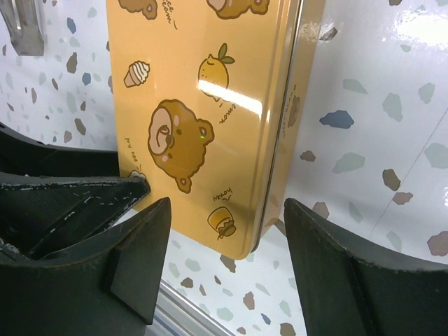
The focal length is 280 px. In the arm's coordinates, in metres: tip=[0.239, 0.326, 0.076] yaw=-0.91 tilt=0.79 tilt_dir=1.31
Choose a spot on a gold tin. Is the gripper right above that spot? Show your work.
Gold tin: pixel (211, 73)
Going straight down, the gripper lands at: (237, 198)
Error right in the picture ≈ -0.013 m
Error up in the picture ≈ 0.068 m
Picture right, in the arm's axes = (cos(yaw), sin(yaw)) = (cos(-0.91), sin(-0.91)) = (0.614, -0.790)
Picture up, in the arm's axes = (-sin(yaw), cos(yaw)) = (0.790, 0.614)
Move = error right × picture right + error up × picture up = -0.013 × (0.614, -0.790) + 0.068 × (0.790, 0.614) = (0.046, 0.052) m
New position = tip + move = (0.239, 0.326) + (0.046, 0.052) = (0.285, 0.378) m
Distance to move = √(0.046² + 0.052²) = 0.069 m
Lined up (within 0.02 m)? 0.069 ≥ 0.02, so no
